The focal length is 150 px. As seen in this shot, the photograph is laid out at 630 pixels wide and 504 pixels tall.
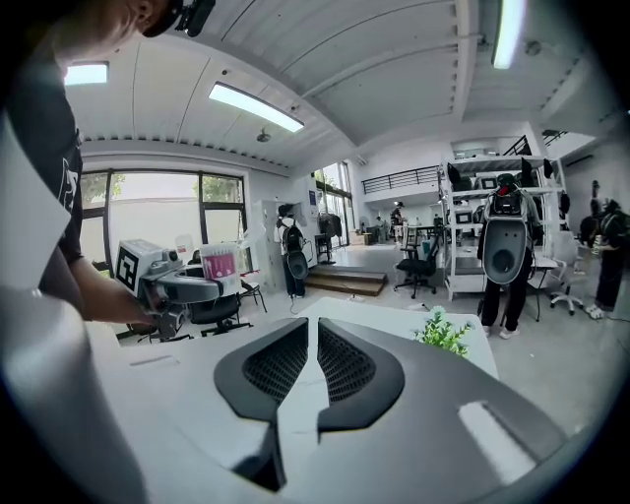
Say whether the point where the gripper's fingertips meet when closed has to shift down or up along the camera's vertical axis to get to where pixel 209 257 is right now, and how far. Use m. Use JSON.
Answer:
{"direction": "up", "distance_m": 0.037}

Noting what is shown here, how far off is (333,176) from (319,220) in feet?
6.380

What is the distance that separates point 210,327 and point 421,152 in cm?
816.9

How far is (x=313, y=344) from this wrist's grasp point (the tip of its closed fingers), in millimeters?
418

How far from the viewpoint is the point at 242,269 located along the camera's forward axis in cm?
302.0

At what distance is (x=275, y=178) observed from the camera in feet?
11.035

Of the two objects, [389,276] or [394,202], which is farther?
[394,202]

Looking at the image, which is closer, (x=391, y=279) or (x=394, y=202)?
(x=391, y=279)

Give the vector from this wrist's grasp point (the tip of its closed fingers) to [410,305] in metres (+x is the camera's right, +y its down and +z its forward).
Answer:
(1.269, 0.763, 1.613)

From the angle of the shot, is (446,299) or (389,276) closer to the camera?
(446,299)

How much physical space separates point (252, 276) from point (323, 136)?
116.53 inches

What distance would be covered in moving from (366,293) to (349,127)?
2836 mm

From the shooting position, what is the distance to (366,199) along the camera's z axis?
5.554m

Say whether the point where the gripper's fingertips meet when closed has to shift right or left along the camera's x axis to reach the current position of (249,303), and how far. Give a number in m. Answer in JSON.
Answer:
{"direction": "left", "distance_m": 1.164}

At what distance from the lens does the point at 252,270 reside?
3128 mm

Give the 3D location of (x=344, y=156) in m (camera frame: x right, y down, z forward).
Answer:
(0.545, -1.818, 2.729)

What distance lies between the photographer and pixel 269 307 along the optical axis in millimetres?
2190

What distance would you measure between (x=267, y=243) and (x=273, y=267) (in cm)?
46.6

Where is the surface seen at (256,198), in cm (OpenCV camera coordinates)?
(-130.8, -100.8, 297.6)

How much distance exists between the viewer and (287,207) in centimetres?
310.6

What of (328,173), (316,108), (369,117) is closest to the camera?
(316,108)

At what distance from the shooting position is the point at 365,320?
521mm

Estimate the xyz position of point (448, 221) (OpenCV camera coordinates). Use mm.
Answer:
(2135, -378, 1933)

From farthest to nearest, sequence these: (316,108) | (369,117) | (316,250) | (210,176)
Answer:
(316,250)
(210,176)
(369,117)
(316,108)

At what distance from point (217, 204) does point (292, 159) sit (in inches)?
76.37

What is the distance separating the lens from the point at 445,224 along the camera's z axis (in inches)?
72.54

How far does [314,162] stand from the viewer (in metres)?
3.143
